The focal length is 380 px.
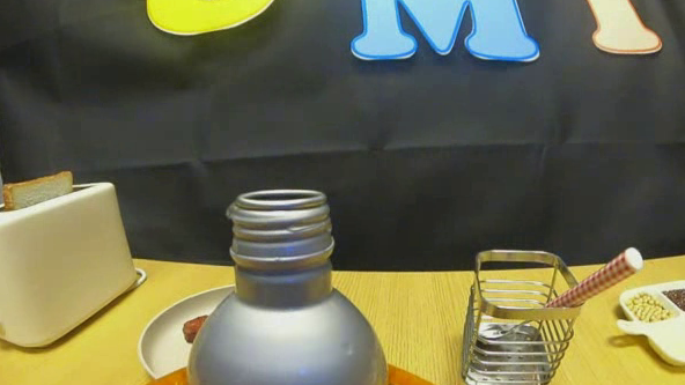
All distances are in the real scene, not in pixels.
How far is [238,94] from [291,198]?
0.557 meters

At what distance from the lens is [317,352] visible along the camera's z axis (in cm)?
9.2

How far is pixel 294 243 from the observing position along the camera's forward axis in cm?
9.5

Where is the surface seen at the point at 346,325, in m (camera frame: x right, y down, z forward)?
(0.002, 0.043, 0.101)

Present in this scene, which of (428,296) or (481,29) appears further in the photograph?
(481,29)

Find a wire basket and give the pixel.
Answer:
(514, 326)

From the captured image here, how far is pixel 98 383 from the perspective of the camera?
22.9cm

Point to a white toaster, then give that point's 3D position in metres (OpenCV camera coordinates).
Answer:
[48, 260], at (-0.311, 0.079, 0.309)

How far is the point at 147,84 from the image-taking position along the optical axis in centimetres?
61.5

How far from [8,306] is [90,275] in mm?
118

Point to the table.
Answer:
(7, 372)

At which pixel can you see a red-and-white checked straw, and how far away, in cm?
(597, 280), 17.3 cm

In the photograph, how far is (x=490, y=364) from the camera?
0.747 ft

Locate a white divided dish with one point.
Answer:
[684, 323]

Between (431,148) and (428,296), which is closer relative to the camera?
(428,296)

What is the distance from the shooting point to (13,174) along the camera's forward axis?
68.0 cm

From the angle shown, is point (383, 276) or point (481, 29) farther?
point (481, 29)

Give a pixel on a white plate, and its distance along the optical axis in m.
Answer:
(174, 331), 0.308 m

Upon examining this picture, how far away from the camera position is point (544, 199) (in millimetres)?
569

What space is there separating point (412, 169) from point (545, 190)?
0.231m

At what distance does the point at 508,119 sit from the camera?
0.560 metres

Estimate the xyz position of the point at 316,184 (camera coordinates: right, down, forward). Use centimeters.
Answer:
(-4.1, -1.5, 60.7)

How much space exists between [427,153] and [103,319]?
0.520m
